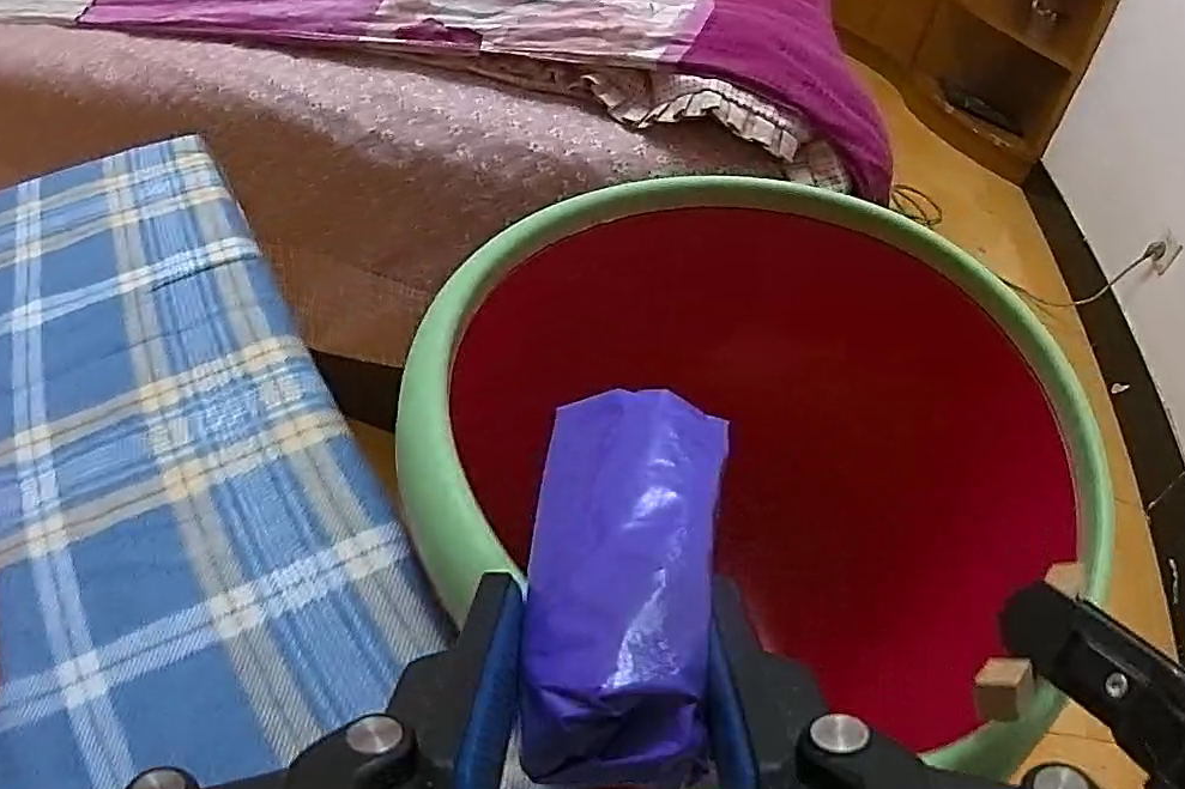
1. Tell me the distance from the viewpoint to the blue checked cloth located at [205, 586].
0.168 m
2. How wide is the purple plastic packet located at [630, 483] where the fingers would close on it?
0.028 m
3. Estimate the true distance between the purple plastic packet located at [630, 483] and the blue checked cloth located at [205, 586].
0.125 m
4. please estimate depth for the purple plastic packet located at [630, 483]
0.123 m
